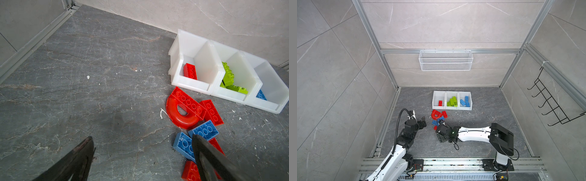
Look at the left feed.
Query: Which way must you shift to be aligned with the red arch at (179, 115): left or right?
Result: right
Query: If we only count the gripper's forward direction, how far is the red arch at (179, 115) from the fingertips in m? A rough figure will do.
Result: 0.13 metres
